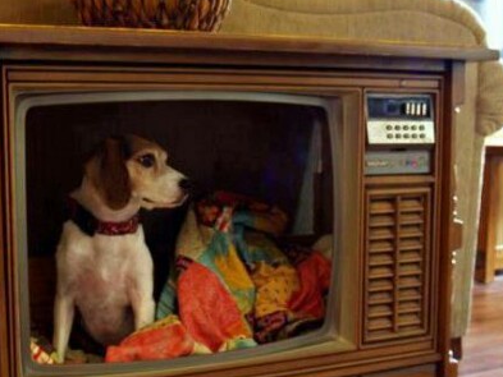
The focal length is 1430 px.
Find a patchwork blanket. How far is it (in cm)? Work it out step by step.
Position in the image: (232, 284)
Opposite edges: (109, 361), (316, 251)
Span in pixels = √((316 - 109)² + (361 - 251)²) = 234 px
Physical span ≈ 45.0 cm
Depth = focal length × physical span / span in pixels = 1430 × 45.0 / 234 = 275.0 cm
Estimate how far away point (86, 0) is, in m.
2.510
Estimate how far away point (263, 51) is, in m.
2.466
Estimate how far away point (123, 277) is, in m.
2.654
